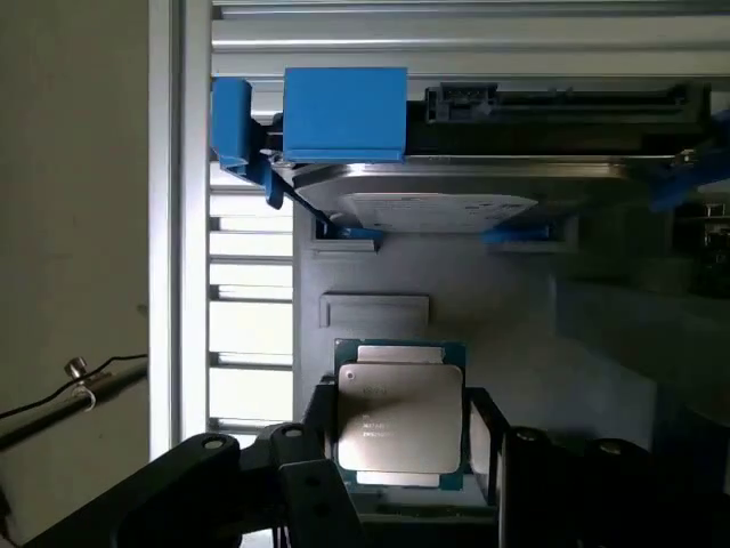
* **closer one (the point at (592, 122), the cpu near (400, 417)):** point at (592, 122)
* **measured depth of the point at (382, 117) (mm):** 91
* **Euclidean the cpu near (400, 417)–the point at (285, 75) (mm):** 102
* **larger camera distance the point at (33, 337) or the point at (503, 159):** point at (33, 337)
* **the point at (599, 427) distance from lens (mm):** 240
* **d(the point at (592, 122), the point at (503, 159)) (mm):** 20
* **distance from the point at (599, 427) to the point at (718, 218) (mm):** 121
